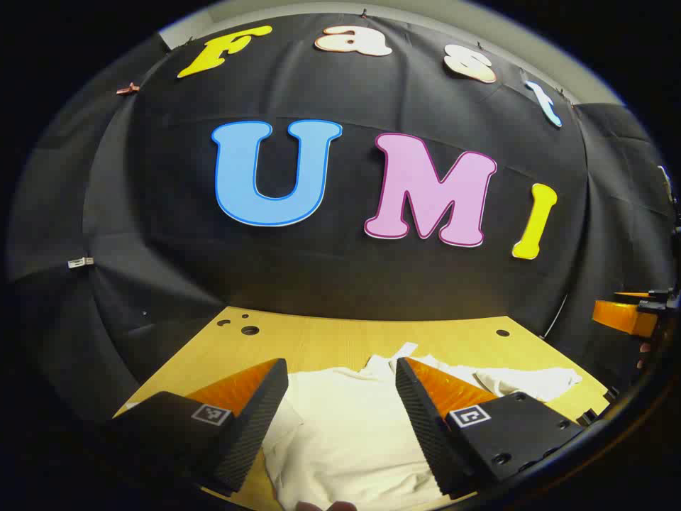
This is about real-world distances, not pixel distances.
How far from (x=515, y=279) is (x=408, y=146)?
23.59 inches

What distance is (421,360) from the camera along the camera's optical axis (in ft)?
1.567

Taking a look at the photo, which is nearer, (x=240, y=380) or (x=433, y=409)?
(x=433, y=409)

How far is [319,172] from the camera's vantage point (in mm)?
522

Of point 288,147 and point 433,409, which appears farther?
point 288,147

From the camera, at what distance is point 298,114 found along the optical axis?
46.7cm

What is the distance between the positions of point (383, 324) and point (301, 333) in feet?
0.859

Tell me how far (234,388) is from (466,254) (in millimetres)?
669

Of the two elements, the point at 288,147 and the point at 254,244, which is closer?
the point at 288,147

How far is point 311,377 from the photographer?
0.401 meters

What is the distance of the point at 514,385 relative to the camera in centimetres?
30.2

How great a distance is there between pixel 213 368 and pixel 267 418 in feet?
1.420

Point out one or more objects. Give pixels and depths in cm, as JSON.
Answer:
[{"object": "wooden table", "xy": [330, 341], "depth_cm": 58.1}, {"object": "cream-white garment", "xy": [351, 433], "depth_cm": 25.2}]

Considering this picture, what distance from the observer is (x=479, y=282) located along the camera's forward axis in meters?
0.632

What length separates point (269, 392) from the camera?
0.103 metres

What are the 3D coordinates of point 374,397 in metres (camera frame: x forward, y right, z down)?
(0.348, 0.063, 0.301)

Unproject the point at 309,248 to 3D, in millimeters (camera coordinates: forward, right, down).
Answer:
(610, -83, -21)

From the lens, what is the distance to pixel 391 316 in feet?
2.323
